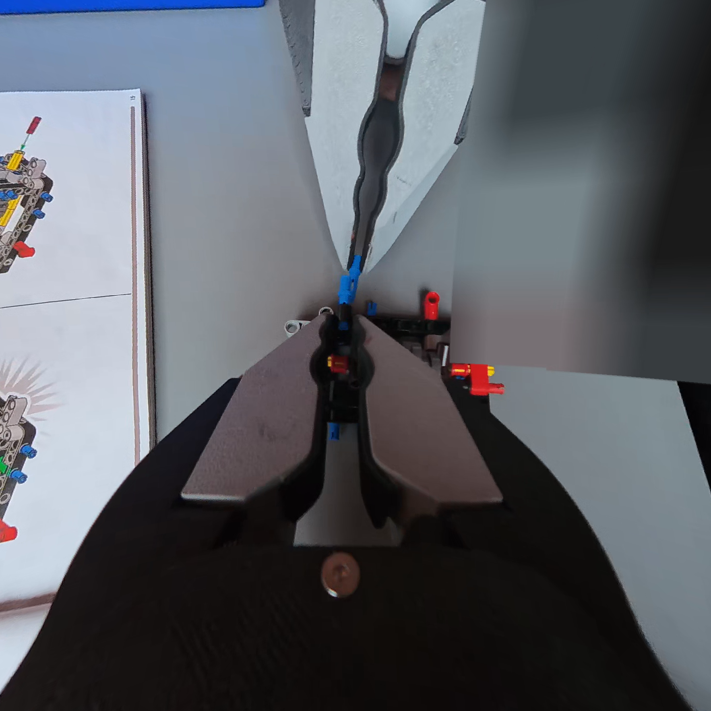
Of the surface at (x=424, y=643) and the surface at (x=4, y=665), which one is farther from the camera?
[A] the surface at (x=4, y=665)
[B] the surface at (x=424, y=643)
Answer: [A] the surface at (x=4, y=665)
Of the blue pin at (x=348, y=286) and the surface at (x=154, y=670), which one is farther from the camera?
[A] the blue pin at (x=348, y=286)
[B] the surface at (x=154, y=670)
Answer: [A] the blue pin at (x=348, y=286)
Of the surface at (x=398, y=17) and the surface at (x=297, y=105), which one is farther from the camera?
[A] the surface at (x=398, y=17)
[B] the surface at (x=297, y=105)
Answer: [B] the surface at (x=297, y=105)
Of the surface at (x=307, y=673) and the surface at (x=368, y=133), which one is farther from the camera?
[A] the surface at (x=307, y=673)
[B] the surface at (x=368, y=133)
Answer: [B] the surface at (x=368, y=133)
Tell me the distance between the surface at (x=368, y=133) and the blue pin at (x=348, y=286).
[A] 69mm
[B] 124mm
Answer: [B] 124mm
